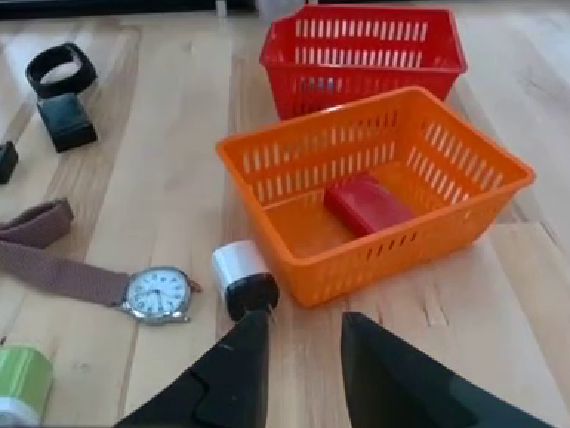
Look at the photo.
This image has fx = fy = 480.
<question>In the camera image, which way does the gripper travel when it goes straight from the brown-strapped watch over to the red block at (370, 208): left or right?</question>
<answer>right</answer>
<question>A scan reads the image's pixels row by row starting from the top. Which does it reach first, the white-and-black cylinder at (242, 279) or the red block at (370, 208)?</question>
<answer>the red block</answer>
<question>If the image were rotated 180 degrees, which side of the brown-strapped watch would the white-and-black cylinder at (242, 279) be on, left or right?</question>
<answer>left</answer>
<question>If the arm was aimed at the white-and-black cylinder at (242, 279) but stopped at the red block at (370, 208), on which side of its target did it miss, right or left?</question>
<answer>right</answer>
